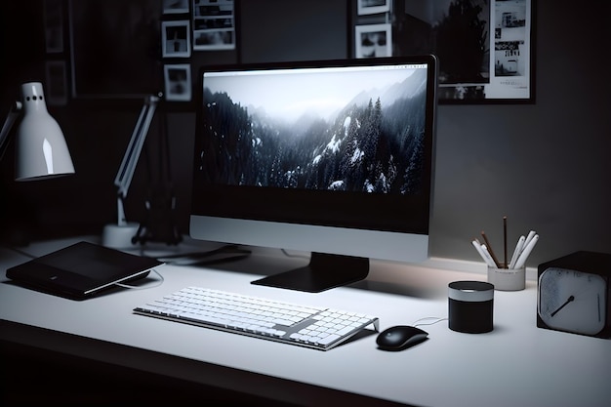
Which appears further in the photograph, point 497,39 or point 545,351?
point 497,39

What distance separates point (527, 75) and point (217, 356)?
992 millimetres

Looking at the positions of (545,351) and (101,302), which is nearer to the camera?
(545,351)

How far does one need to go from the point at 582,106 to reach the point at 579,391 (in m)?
0.83

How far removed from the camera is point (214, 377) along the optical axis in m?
1.19

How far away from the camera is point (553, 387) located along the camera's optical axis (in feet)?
3.43

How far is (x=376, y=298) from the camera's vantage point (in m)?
1.57

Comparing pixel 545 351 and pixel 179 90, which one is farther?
pixel 179 90

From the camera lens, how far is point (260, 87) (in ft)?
5.77

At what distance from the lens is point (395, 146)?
61.7 inches

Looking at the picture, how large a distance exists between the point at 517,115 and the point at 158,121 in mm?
1084

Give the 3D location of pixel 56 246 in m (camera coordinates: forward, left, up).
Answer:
(2.17, 0.72, -0.12)

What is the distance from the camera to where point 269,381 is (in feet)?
3.64

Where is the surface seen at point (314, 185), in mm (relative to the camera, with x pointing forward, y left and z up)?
(1673, -21, 39)

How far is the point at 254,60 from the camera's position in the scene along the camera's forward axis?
2.10 m

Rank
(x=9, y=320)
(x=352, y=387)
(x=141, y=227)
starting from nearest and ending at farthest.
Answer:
(x=352, y=387) < (x=9, y=320) < (x=141, y=227)

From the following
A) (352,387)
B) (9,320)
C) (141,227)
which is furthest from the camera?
(141,227)

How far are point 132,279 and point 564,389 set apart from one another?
1.00 meters

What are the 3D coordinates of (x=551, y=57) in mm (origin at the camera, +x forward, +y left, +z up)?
(1688, -552, 328)

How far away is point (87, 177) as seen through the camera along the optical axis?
8.04 feet

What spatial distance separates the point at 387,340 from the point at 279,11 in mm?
1135

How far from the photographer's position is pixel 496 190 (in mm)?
1797

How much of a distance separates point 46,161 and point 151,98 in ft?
1.57
